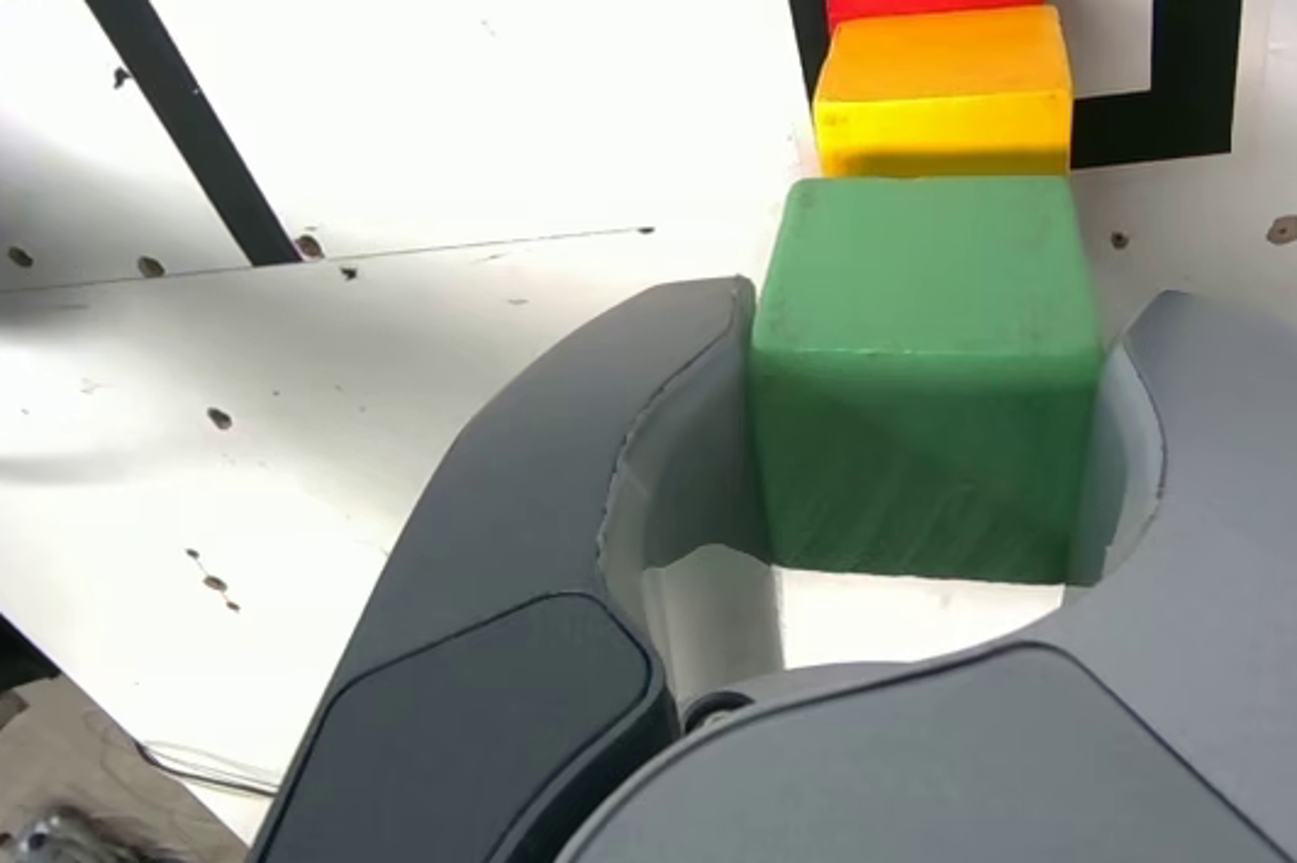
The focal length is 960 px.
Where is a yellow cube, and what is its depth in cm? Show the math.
Location: (961, 93)
Opposite edges: (817, 93), (1070, 89)
Size in the image = sqrt((1070 - 817)**2 + (93 - 89)**2) = 253 px
Real size ~ 3.9 cm
Depth = focal length * real size / size in the image = 960 * 3.9 / 253 = 14.8 cm
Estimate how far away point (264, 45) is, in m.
0.253
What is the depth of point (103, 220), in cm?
30.4
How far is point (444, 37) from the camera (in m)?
0.242
